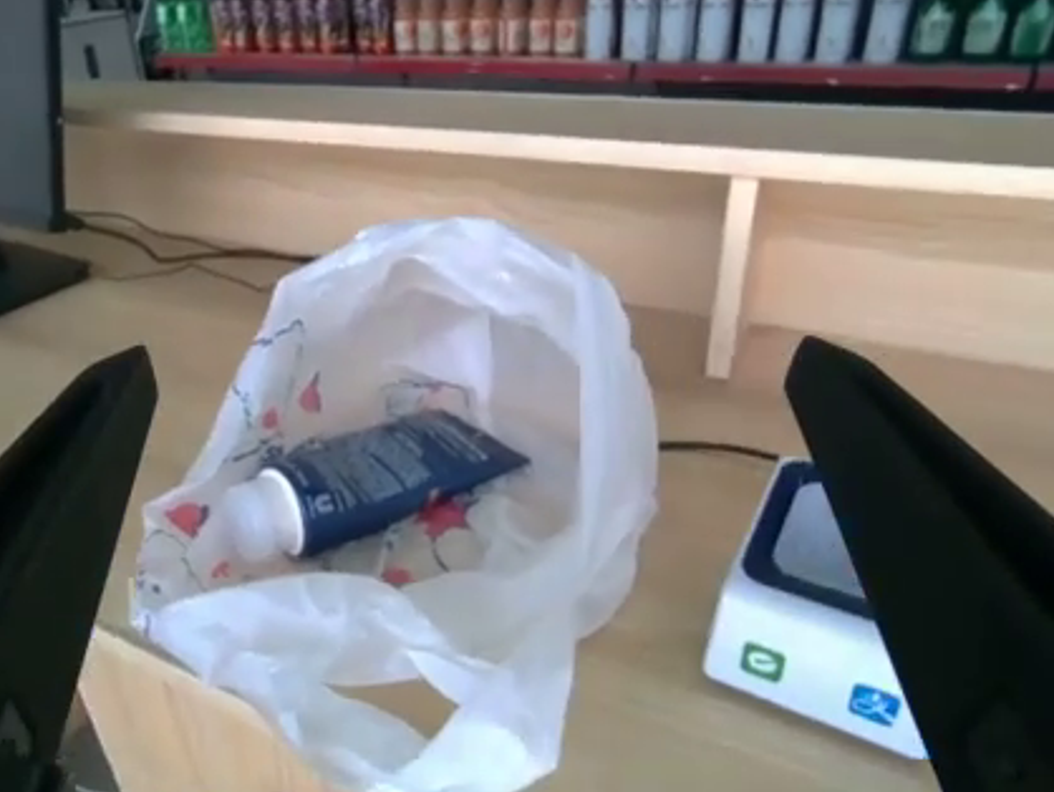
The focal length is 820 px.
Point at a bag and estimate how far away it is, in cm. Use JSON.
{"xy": [450, 316], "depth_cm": 51.2}
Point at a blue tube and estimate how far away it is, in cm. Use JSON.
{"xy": [364, 477], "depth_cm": 47.2}
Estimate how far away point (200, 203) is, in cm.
94.7
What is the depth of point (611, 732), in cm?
35.9
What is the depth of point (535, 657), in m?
0.340
